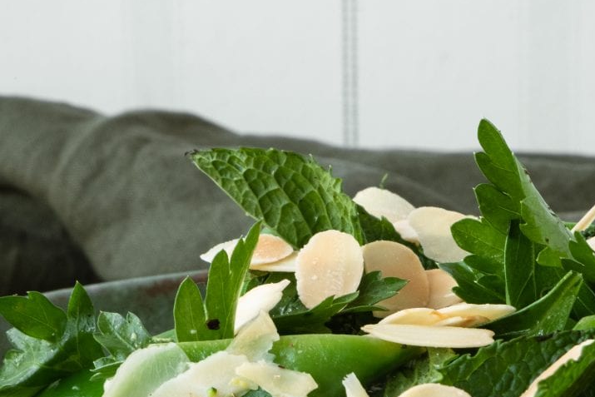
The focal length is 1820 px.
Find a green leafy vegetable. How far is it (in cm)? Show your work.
Pixel: (282, 191)
Endpoints: (195, 152), (360, 225)
Apparent span = sqrt((360 - 195)^2 + (225 - 152)^2) = 180 px
Physical span: about 3.1 cm
Distance = focal length * physical span / apparent span = 1820 * 3.1 / 180 = 31.3 cm
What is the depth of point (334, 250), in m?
0.290
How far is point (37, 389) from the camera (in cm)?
31.1
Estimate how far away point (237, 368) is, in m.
0.264
